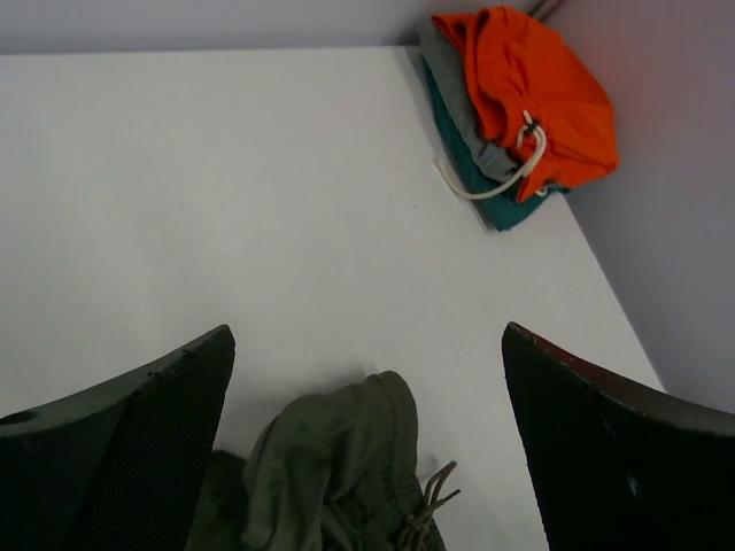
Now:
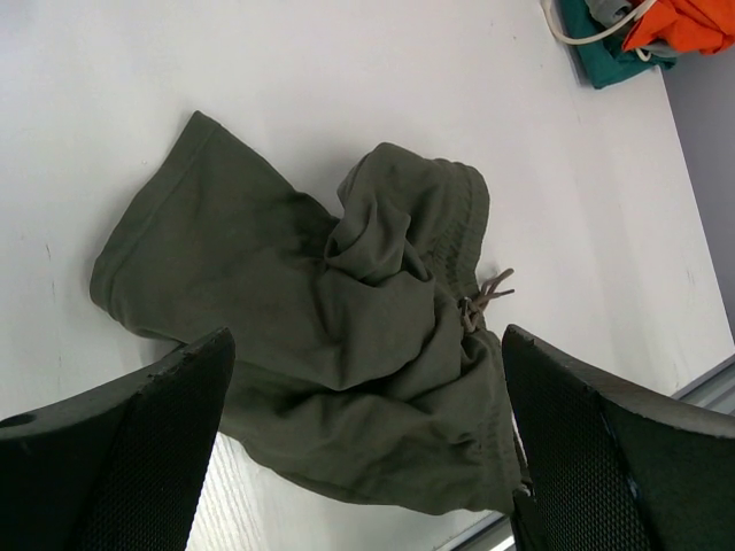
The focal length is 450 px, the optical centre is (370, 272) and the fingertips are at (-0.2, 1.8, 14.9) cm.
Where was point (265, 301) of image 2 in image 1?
out of view
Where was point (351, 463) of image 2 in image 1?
out of view
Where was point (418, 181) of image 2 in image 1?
[333, 427]
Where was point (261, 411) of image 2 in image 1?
out of view
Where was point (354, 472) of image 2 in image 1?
out of view
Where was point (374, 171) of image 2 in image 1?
[282, 439]
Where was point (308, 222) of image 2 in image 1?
[225, 482]
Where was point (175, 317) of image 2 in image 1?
out of view
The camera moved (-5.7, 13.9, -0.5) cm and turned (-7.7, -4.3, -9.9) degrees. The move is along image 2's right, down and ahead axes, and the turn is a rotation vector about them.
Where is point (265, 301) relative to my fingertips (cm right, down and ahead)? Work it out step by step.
In image 1: out of view, so can't triangulate
Estimated depth ≈ 31.9 cm
Right of the camera = (x - centre x) × depth / focal length = (265 - 370) × 31.9 / 450 = -7.4 cm
Down from the camera = (y - centre y) × depth / focal length = (301 - 272) × 31.9 / 450 = 2.1 cm
From the fingertips = (right, down, depth) - fingertips = (-7.4, 2.1, 31.9) - (-0.2, 1.8, 14.9) = (-7.2, 0.3, 17.0) cm
Between the fingers? no
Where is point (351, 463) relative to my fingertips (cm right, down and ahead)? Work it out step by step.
In image 1: out of view, so can't triangulate
Estimated depth ≈ 32.1 cm
Right of the camera = (x - centre x) × depth / focal length = (351 - 370) × 32.1 / 450 = -1.4 cm
Down from the camera = (y - centre y) × depth / focal length = (463 - 272) × 32.1 / 450 = 13.6 cm
From the fingertips = (right, down, depth) - fingertips = (-1.4, 13.6, 32.1) - (-0.2, 1.8, 14.9) = (-1.2, 11.8, 17.2) cm
Between the fingers? no
